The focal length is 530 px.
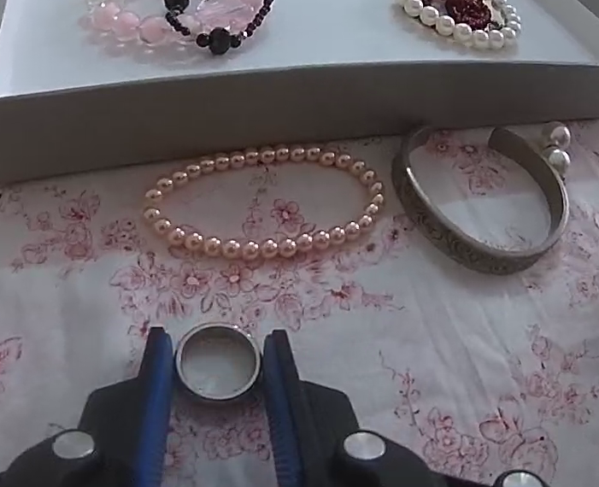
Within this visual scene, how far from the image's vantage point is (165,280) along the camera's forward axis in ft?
0.460

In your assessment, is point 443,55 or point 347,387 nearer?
point 347,387

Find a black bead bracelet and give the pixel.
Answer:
(220, 6)

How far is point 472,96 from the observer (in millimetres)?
182

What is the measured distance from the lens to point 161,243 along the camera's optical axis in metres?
0.148

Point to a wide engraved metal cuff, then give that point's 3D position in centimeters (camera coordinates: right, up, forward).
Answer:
(477, 198), at (6.3, 1.5, 17.8)

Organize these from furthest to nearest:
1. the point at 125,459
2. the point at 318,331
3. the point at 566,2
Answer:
the point at 566,2 > the point at 318,331 > the point at 125,459

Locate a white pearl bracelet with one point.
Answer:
(460, 27)

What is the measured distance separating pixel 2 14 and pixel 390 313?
0.185 metres

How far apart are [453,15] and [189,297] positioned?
0.692 feet

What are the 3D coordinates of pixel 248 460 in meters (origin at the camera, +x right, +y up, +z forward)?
(-0.011, -0.051, 0.115)

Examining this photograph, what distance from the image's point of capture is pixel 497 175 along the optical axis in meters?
0.188

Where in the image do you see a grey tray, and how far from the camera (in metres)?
(306,113), 0.165 metres

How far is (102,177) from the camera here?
15.8 cm

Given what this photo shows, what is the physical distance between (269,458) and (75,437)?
54mm

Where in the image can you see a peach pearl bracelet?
(263, 202)

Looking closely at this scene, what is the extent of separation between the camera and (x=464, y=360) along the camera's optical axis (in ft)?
0.459

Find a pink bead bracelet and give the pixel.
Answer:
(126, 10)

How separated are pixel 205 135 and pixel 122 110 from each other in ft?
0.094

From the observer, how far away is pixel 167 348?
111 mm

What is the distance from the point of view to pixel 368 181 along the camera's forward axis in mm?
172

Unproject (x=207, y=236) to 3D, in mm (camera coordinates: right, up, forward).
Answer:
(-27, 2, 151)

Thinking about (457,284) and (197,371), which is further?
(457,284)
